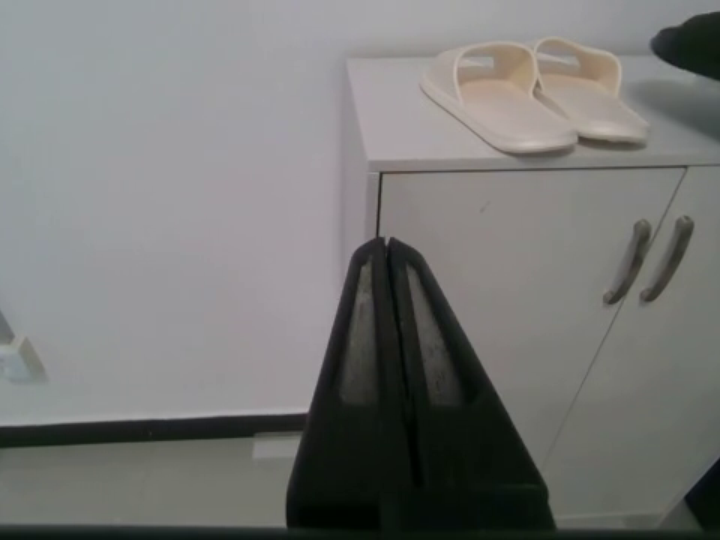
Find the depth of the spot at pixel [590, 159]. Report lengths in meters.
Estimated at 0.355 meters.
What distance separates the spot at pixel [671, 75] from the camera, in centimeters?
Estimated at 52.9 centimeters.
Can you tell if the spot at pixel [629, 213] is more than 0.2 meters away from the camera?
Yes
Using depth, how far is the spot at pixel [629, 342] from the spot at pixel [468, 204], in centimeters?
Approximately 25.4 centimeters.
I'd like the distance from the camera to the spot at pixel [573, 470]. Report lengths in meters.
The spot at pixel [573, 470] sits about 0.643 meters away.
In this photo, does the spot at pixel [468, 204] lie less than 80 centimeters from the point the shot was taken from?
Yes
